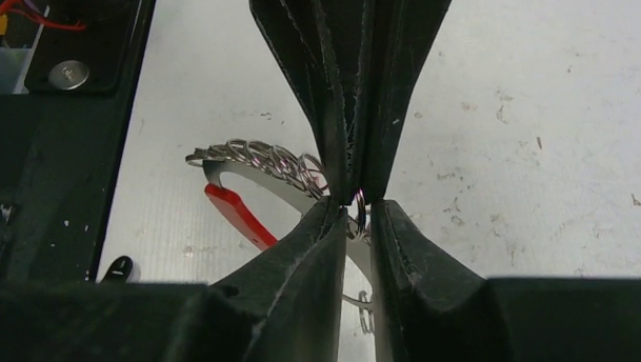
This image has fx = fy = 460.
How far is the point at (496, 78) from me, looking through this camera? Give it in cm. Roughly 41.5 centimeters from the viewpoint.
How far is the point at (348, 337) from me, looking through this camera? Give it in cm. Roughly 31.4 centimeters from the viewpoint.
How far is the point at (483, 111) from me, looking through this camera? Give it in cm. Roughly 39.8 centimeters from the viewpoint.
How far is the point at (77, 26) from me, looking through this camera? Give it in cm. Roughly 40.6 centimeters from the viewpoint.
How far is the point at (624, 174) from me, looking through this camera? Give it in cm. Roughly 37.4 centimeters from the viewpoint.
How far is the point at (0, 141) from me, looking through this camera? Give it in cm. Roughly 36.8 centimeters from the viewpoint.
